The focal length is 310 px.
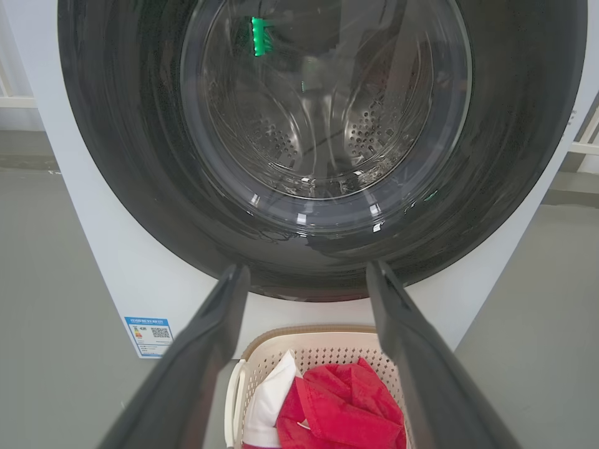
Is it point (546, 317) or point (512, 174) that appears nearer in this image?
point (512, 174)

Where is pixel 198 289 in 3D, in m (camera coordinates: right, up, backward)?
(-0.153, -0.098, -0.464)

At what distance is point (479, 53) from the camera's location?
30.1 cm

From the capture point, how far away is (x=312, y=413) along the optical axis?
0.42 m

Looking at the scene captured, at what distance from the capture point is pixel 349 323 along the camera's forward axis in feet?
1.71

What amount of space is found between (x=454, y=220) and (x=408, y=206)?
0.06 metres

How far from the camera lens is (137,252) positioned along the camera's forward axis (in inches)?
16.83

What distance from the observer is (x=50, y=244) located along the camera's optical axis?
0.76 meters

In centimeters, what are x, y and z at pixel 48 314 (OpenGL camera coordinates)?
(-49.5, -17.8, -60.0)

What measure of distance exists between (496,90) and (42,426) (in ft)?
2.51

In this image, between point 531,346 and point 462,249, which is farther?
point 531,346

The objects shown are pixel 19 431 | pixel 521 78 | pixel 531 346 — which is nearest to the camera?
pixel 521 78

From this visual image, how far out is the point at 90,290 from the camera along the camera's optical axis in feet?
2.17

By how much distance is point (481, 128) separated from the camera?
34.0 centimetres

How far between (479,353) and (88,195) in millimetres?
801

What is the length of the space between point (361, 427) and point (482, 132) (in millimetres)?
412

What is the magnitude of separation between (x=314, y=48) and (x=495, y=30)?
0.18 metres

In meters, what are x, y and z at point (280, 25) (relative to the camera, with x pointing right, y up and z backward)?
(-0.020, 0.208, -0.322)

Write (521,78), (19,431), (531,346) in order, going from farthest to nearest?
(531,346) → (19,431) → (521,78)

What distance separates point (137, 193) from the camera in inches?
13.00

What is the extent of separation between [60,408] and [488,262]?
2.279ft

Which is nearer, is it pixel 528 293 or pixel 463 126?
pixel 463 126

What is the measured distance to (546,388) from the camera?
0.60 m
